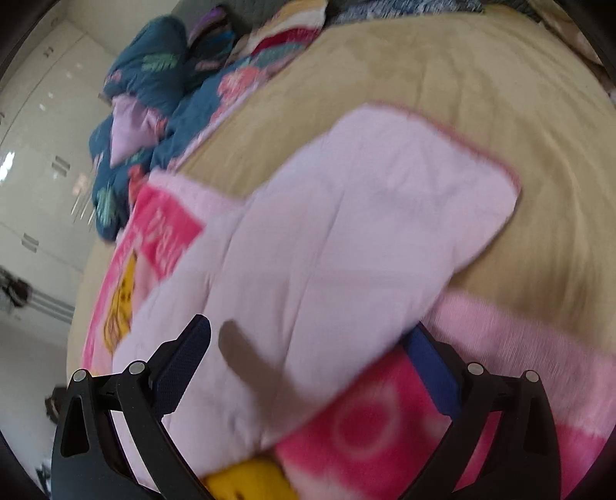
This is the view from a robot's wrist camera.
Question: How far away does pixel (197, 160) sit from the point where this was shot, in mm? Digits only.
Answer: 359

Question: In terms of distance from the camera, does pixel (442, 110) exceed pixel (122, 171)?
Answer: nope

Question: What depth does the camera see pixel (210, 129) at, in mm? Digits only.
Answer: 398

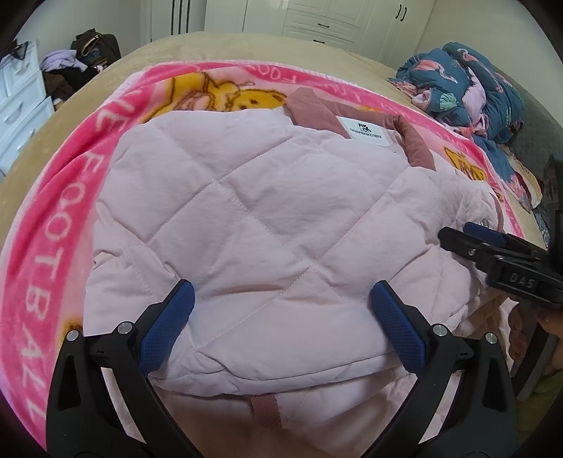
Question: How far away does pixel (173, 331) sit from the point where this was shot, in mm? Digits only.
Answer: 77

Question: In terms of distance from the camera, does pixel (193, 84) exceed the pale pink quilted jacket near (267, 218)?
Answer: yep

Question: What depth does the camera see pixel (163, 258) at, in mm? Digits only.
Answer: 104

